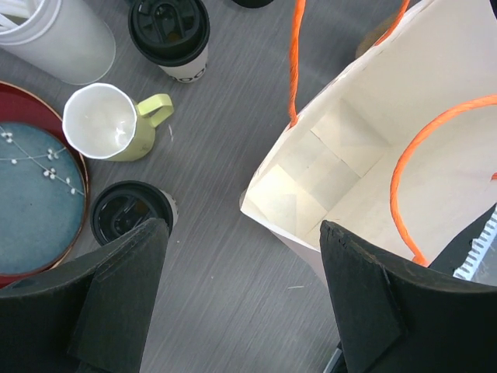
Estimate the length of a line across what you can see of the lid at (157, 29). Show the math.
Physical size ~ 7.3 cm
Edges: (133, 29), (203, 29)
Size in the image = 203 - 133 = 70 px
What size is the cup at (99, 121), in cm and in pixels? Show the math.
Physical size ~ 10.4 cm
Edges: (63, 115), (154, 131)
Size in the image = sqrt((154 - 63)**2 + (131 - 115)**2) = 92 px
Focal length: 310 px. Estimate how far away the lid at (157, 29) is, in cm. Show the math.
Distance = focal length * physical size / size in the image = 310 * 7.3 / 70 = 32.3 cm
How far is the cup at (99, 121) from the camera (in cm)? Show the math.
Distance = focal length * physical size / size in the image = 310 * 10.4 / 92 = 35.0 cm
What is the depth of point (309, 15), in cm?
44.7
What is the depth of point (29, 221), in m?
0.427
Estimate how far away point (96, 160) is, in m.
0.444
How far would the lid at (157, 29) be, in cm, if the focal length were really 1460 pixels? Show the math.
Distance = focal length * physical size / size in the image = 1460 * 7.3 / 70 = 152.3 cm
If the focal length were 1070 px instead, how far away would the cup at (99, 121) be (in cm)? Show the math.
Distance = focal length * physical size / size in the image = 1070 * 10.4 / 92 = 121.0 cm
